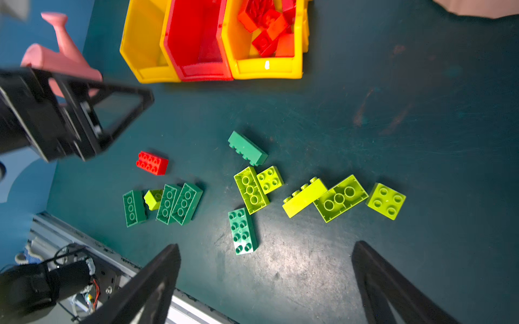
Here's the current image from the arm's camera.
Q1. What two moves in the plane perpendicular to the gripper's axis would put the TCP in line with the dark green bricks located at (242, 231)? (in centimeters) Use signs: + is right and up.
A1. (-3.1, -14.3)

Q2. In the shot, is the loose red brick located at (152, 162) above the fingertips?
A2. yes

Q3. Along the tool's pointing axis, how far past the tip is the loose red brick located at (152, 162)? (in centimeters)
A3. 26.7

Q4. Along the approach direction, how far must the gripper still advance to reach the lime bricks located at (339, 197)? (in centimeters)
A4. 14.3

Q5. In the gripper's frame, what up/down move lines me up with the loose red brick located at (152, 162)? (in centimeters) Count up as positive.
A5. -9.0

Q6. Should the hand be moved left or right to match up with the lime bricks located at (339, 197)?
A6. right

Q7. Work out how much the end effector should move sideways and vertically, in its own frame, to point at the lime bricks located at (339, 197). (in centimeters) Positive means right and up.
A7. (10.8, -7.3)

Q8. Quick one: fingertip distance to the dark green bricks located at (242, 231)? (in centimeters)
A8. 21.0

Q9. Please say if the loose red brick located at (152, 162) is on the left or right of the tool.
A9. left

